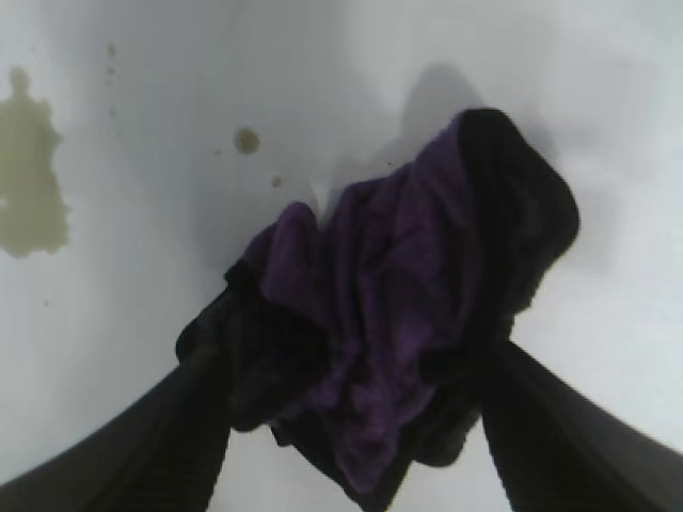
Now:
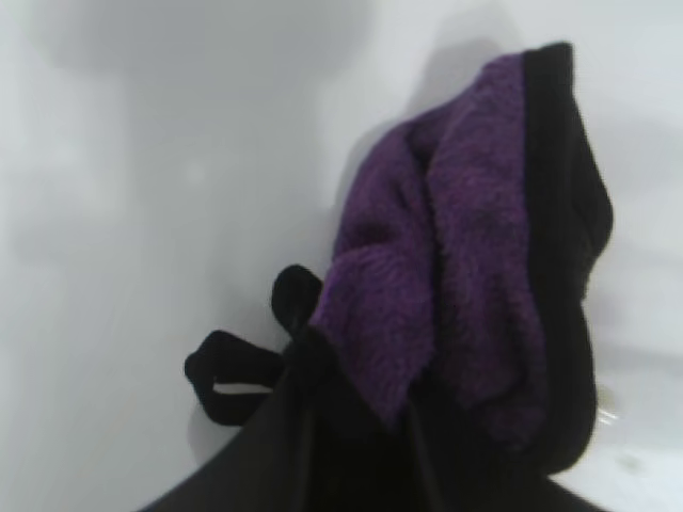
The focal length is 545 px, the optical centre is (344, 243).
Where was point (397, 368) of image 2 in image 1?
on the gripper
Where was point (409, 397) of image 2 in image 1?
on the gripper
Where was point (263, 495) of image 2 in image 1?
on the gripper
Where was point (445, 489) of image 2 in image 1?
on the gripper
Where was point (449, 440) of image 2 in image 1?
on the gripper
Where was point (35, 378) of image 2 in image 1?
out of view
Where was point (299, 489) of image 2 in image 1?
on the gripper
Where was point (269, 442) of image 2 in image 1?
on the gripper
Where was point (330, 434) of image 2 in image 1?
on the gripper
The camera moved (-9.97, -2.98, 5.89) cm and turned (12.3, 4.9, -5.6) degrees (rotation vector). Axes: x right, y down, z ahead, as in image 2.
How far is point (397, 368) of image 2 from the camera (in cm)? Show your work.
In image 1: it moves with the camera, so can't triangulate
Depth by eye ≈ 10.2 cm
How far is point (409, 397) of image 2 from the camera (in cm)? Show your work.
In image 1: it moves with the camera, so can't triangulate
Depth by eye ≈ 9.3 cm
